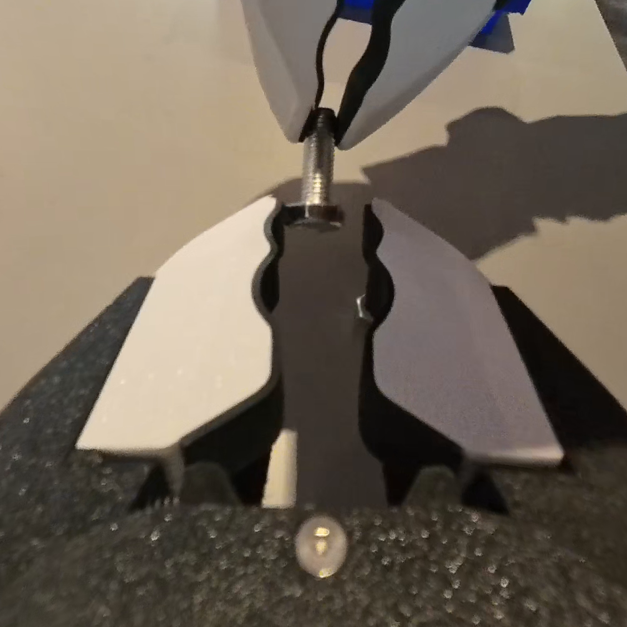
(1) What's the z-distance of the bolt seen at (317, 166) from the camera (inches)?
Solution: around 5.0 inches
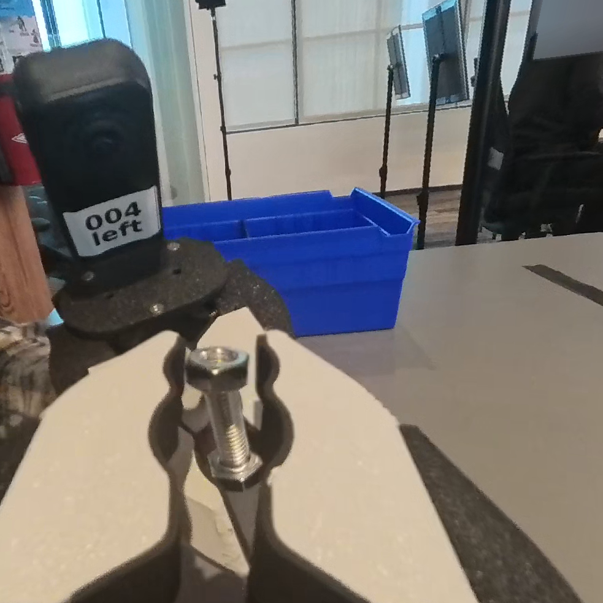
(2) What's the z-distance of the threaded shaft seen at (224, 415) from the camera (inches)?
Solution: around 5.1 inches
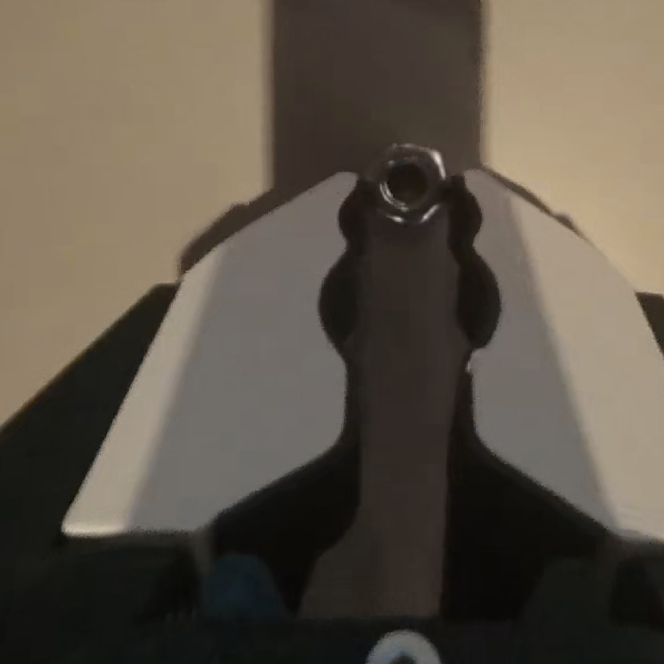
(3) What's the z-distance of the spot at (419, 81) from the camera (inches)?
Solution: around 5.4 inches
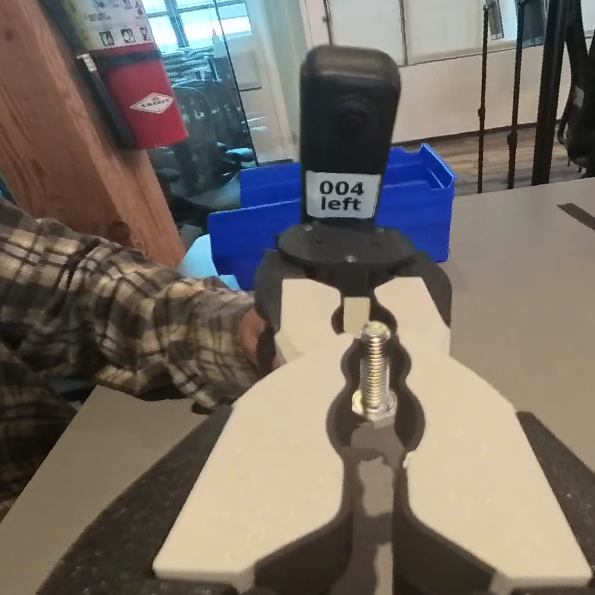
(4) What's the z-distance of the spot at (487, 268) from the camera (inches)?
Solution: around 19.6 inches
